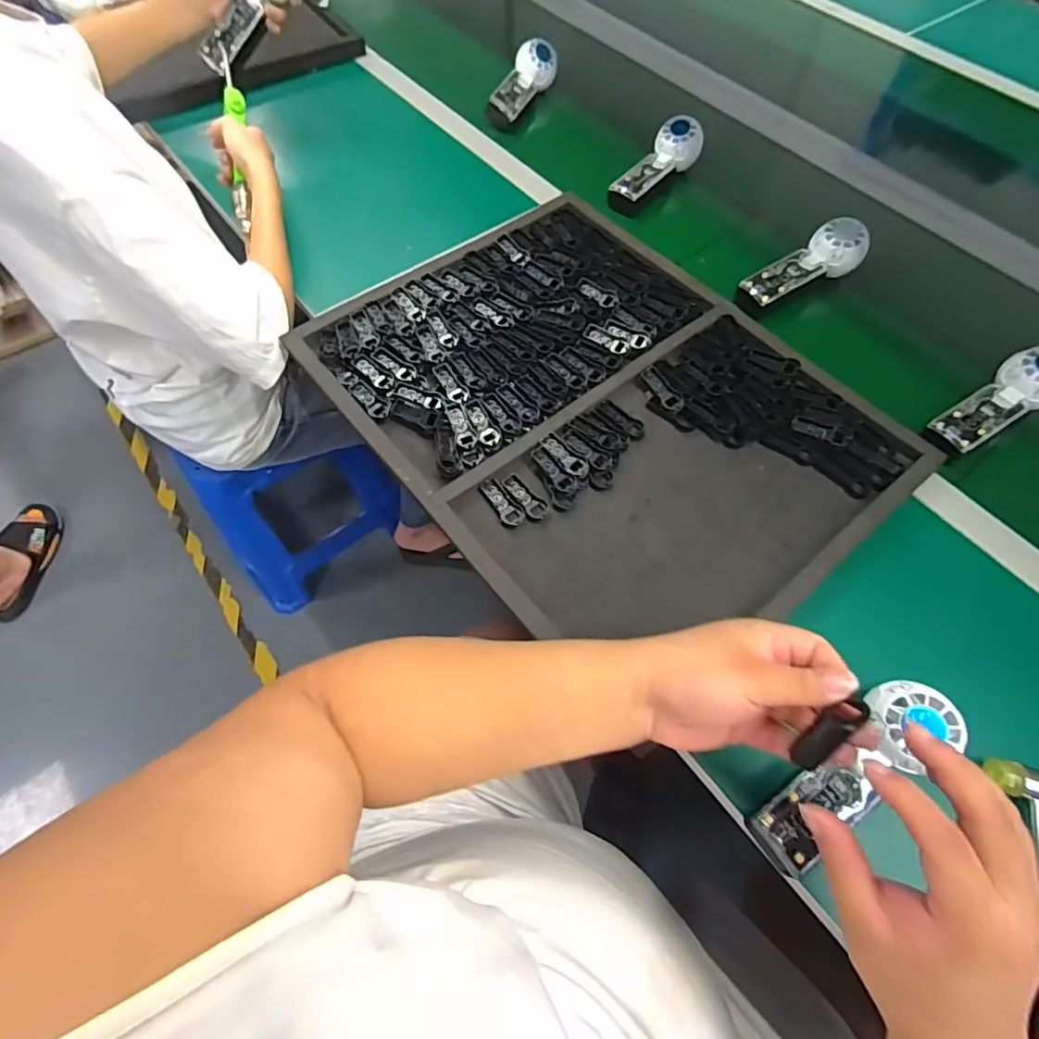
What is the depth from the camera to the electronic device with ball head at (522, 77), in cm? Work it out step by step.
Edge pixels: (549, 42), (496, 127)
Actual span across the line of sight ≈ 15.1 cm
Span in the image = √((549 - 496)² + (127 - 42)²) = 100 px
Focal length ≈ 540 px
Depth = focal length · actual span / span in the image = 540 · 15.1 / 100 = 81.5 cm
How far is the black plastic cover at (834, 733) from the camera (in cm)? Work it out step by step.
Edge pixels: (862, 699), (795, 766)
Actual span across the line of sight ≈ 5.6 cm
Span in the image = √((862 - 795)² + (766 - 699)²) = 95 px
Depth = focal length · actual span / span in the image = 540 · 5.6 / 95 = 31.8 cm
